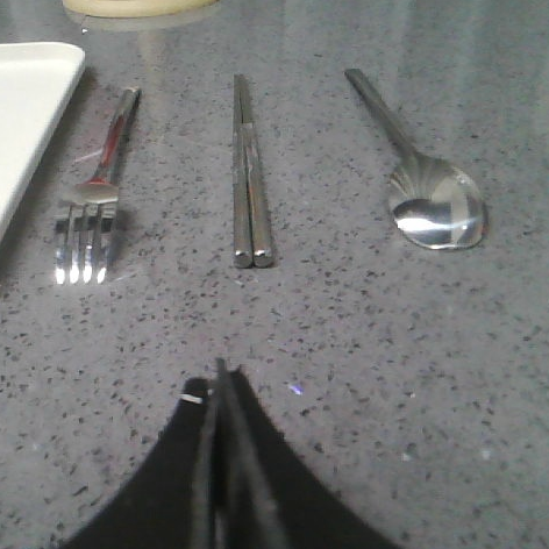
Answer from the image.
Prompt: Which direction would be a mistaken instruction for sliding from the silver fork at pixel x=93, y=195 over to the spoon at pixel x=421, y=172 in this image, left or right?
Response: left

Prompt: Which half of the picture (left or right) would you mask so that the silver fork at pixel x=93, y=195 disappears?
Response: left

Prompt: Suppose someone nudged the spoon at pixel x=421, y=172 farther from the gripper. In the camera's view, would it shift right or left?
Response: right

